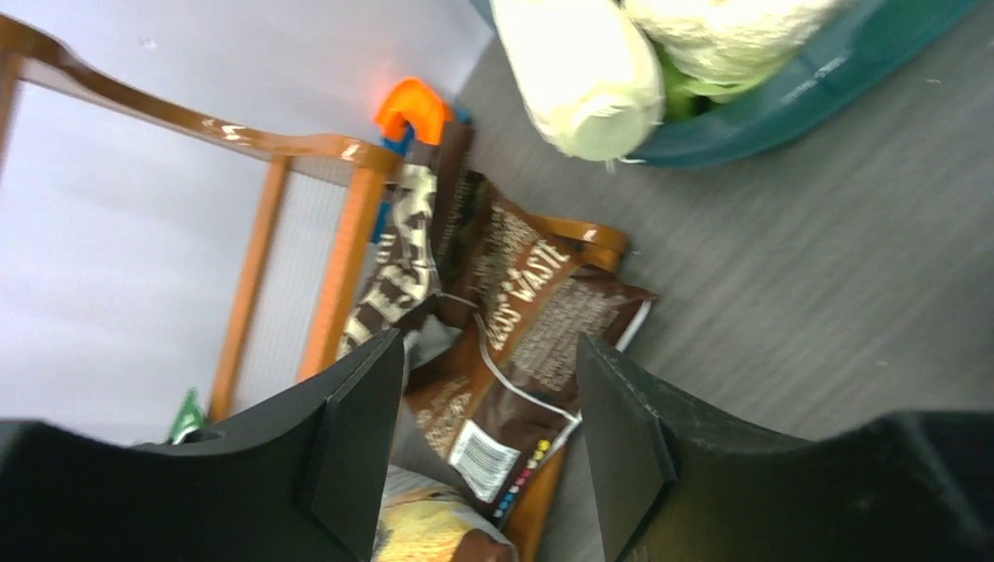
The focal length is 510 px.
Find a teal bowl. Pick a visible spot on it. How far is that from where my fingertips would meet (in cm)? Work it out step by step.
Where the fingertips would meet: at (486, 344), depth ≈ 14.9 cm
Teal bowl: at (885, 29), depth ≈ 16.3 cm
Forward = object depth − fingertip depth = 16.3 − 14.9 = 1.4 cm
Right of the fingertips ≈ 13.0 cm
Down from the fingertips ≈ -10.1 cm
Straight-line distance = √(forward² + right² + down²) = √(1.4² + 13.0² + (-10.1)²) = 16.5 cm
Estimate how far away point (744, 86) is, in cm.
18.8
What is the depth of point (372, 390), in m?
0.12
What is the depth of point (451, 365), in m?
0.31
